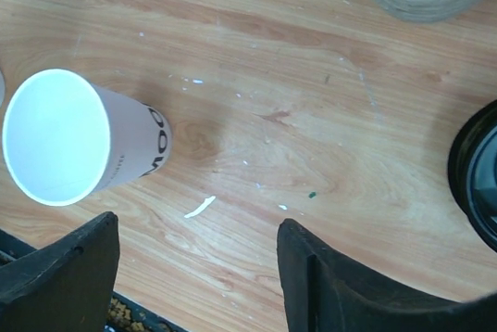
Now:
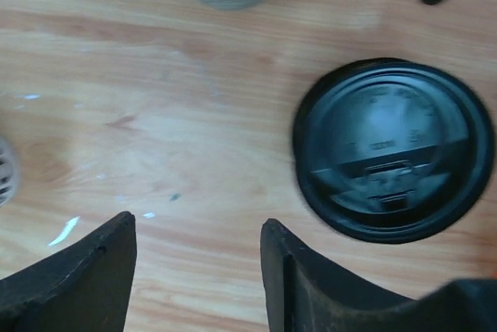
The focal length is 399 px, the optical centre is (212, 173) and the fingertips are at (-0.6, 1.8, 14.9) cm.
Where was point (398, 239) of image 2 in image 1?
out of view
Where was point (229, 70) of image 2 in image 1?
[391, 82]
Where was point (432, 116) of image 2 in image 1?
out of view
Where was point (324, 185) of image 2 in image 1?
[488, 205]
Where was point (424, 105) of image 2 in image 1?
out of view
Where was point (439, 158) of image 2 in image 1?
out of view
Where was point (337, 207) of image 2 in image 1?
out of view
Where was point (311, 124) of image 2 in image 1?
[487, 141]
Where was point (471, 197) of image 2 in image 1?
out of view
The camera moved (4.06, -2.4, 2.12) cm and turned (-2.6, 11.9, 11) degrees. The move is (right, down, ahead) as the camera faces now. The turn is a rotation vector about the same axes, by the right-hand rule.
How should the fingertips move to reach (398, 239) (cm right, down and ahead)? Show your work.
Same point in image 1: out of view, so can't triangulate
Estimated depth ≈ 20.8 cm
Right of the camera = (x - centre x) · depth / focal length = (398 - 212) · 20.8 / 399 = 9.7 cm
Down from the camera = (y - centre y) · depth / focal length = (239 - 173) · 20.8 / 399 = 3.4 cm
Offset = (right, down, depth) - fingertips = (9.7, 3.4, 20.8) - (-0.6, 1.8, 14.9) = (10.3, 1.6, 5.9) cm
If I closed now, would that point be between the fingertips? no
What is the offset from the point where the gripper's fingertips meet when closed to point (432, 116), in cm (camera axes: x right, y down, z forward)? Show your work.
Same point in image 1: out of view, so can't triangulate
Estimated depth ≈ 19.6 cm
Right of the camera = (x - centre x) · depth / focal length = (432 - 212) · 19.6 / 399 = 10.8 cm
Down from the camera = (y - centre y) · depth / focal length = (116 - 173) · 19.6 / 399 = -2.8 cm
Offset = (right, down, depth) - fingertips = (10.8, -2.8, 19.6) - (-0.6, 1.8, 14.9) = (11.4, -4.6, 4.7) cm
If I closed now, would that point be between the fingertips? no
